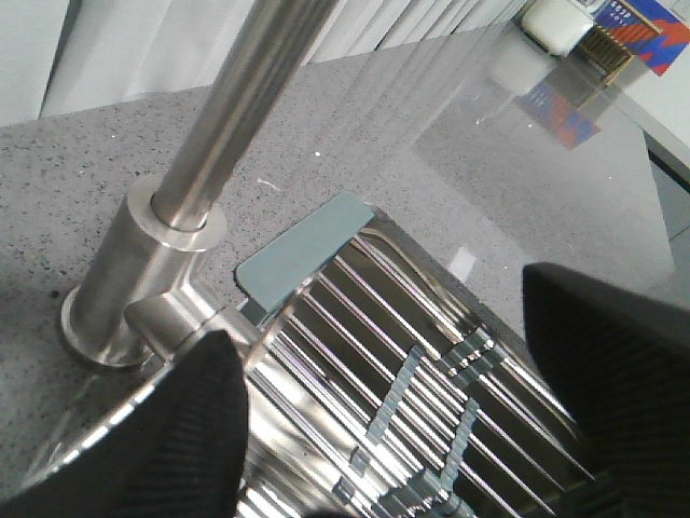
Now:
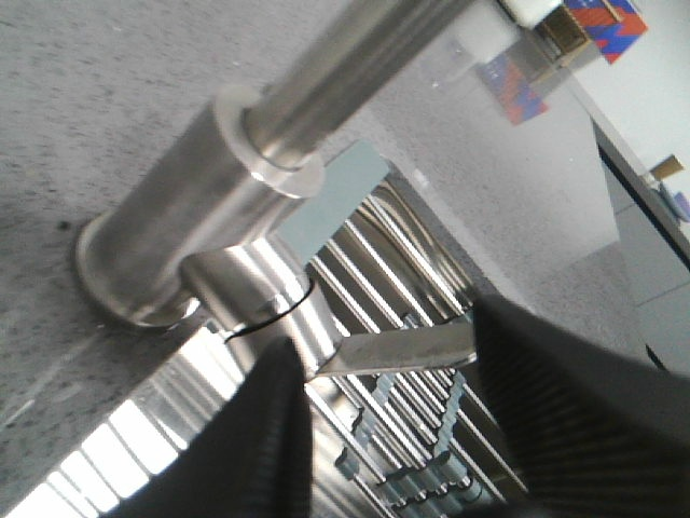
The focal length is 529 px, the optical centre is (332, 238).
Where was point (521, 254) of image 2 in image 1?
hidden
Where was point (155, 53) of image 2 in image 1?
[145, 149]
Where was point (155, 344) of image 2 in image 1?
[126, 380]
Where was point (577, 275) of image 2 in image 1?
hidden
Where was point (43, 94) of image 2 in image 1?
[45, 196]
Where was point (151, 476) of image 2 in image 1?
hidden
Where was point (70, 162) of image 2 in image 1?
[64, 245]
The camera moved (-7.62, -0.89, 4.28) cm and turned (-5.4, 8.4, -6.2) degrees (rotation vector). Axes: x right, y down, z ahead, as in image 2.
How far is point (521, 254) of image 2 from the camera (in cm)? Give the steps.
Same point in image 1: hidden, so can't triangulate
Depth by eye ≈ 59.5 cm
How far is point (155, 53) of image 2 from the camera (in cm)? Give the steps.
Same point in image 1: (145, 149)
Lens distortion: small
Without the rotation = (145, 149) rotated by (5.4, -8.4, 6.2) degrees = (62, 63)
Disparity in x = 62 - 155 = -93 px
Pixels from centre = 62 - 332 = -270 px
Depth = (focal length × move right - pixels from centre × move ahead) / disparity = (529 × (-7.62) - (-270) × 4.28) / (-93) = (-4030.98 - (-1155.6)) / (-93) = -2875.38 / (-93) = 30.9 cm
